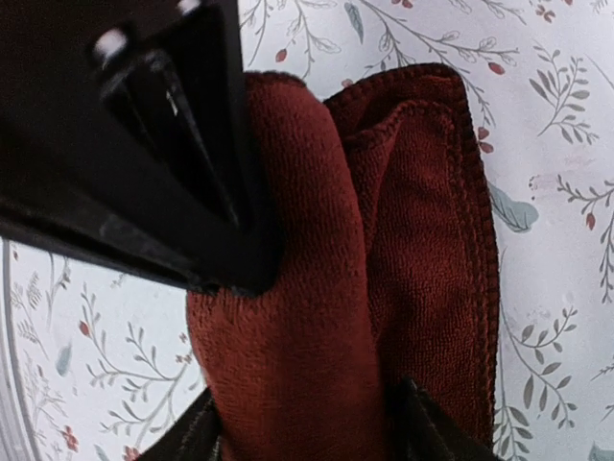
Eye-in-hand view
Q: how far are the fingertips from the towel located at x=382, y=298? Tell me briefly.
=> The towel located at x=382, y=298 is 4 centimetres away.
